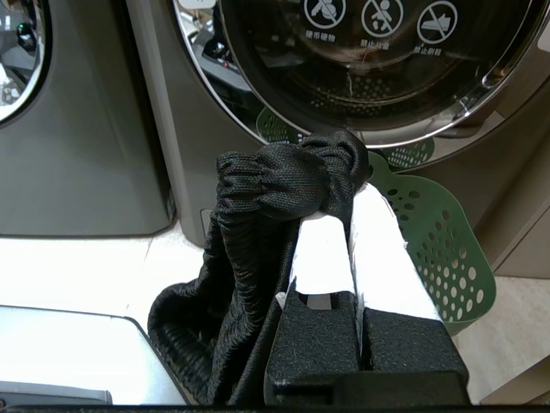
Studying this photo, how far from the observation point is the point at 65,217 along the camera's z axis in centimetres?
84.5

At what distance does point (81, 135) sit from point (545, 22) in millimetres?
726

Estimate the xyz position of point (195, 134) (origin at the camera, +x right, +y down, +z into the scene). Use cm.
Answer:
(-13.2, -12.0, 64.0)

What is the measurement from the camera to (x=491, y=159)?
0.63m

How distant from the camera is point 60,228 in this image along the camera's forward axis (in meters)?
0.87

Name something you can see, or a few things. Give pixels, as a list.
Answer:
- black garment (266, 195)

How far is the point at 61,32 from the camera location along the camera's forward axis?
21.58 inches

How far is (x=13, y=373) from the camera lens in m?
0.48

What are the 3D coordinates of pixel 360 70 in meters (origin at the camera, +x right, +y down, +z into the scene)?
(0.121, -0.193, 0.523)

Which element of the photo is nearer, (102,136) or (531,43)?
(531,43)

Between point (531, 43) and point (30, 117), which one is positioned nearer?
point (531, 43)

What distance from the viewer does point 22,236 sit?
0.90m

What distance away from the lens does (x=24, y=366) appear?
482mm

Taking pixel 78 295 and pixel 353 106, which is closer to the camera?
pixel 353 106

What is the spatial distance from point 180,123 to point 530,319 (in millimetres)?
881

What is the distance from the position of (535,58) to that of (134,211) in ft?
2.57

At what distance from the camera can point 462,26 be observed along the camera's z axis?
46.8 cm

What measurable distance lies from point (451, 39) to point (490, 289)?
0.35 metres
